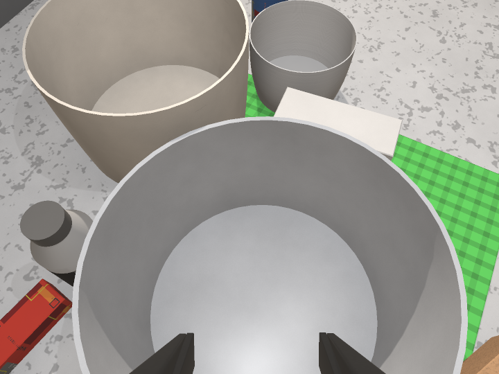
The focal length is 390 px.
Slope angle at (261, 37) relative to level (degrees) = 86°
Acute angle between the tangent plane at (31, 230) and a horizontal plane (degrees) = 0°
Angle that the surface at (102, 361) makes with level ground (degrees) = 83°
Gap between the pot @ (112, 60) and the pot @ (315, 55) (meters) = 0.01 m
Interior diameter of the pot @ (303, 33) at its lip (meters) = 0.11 m
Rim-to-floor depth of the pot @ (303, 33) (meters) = 0.07 m
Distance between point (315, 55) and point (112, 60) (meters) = 0.25 m
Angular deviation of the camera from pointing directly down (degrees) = 29°
